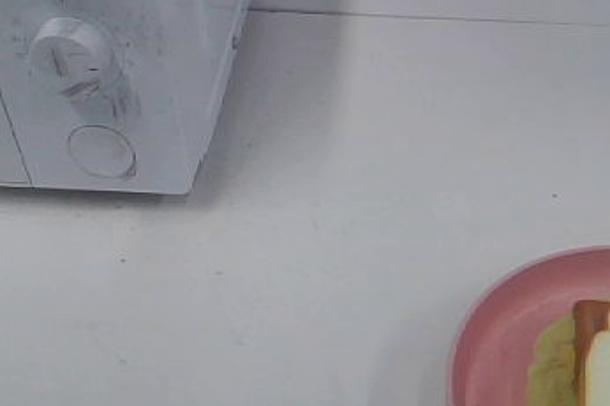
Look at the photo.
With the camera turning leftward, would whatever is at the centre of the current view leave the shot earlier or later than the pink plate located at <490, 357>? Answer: later
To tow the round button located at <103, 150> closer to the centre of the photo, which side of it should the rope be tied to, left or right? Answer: right
